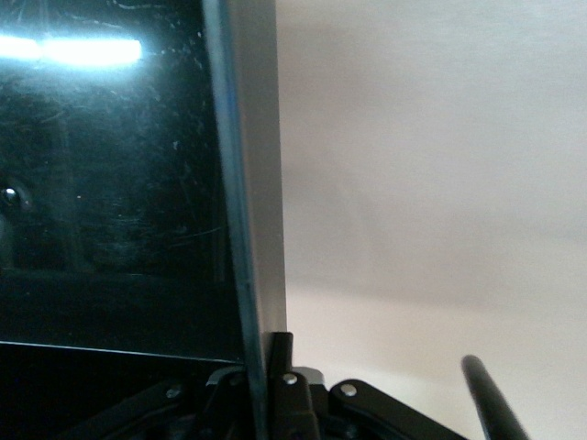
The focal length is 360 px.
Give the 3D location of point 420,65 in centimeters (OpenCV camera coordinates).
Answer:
(8.9, -11.2, 25.2)

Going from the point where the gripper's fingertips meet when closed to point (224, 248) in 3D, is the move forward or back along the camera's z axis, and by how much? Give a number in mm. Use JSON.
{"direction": "forward", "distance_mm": 33}

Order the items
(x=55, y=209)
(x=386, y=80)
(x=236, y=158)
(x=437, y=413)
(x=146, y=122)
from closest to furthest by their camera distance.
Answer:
(x=236, y=158) < (x=146, y=122) < (x=55, y=209) < (x=386, y=80) < (x=437, y=413)

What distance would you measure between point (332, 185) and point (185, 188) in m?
0.15

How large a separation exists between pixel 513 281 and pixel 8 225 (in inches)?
15.38

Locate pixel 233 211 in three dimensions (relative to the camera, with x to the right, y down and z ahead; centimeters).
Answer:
(-1.6, -0.3, 8.9)

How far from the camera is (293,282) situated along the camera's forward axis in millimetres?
366

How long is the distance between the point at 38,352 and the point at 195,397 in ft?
0.56

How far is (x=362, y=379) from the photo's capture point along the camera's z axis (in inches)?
16.28

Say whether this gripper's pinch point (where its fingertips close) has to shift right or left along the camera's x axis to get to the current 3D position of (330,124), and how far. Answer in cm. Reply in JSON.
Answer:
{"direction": "right", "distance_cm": 3.9}

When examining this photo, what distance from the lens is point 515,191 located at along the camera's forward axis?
0.930 feet

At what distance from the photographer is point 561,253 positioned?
30.2cm

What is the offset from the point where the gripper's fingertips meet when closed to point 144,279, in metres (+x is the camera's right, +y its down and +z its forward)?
(-0.080, -0.025, 0.047)

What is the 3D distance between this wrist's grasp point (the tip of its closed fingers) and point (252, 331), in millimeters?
62

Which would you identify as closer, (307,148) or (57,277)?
(57,277)

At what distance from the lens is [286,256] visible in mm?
350

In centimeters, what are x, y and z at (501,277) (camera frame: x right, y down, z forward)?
(18.8, 5.1, 32.3)

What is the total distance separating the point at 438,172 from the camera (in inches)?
11.31

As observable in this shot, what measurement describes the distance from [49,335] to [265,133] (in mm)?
219

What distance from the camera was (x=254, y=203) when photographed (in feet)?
0.31

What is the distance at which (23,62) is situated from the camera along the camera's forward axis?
0.547ft

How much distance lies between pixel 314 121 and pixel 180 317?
0.18 metres

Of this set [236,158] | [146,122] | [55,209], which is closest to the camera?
[236,158]

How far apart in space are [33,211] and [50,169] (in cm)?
3.1

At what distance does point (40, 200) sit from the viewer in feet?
0.65

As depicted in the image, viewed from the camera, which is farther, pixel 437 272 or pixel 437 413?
pixel 437 413

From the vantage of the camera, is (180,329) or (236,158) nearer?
(236,158)
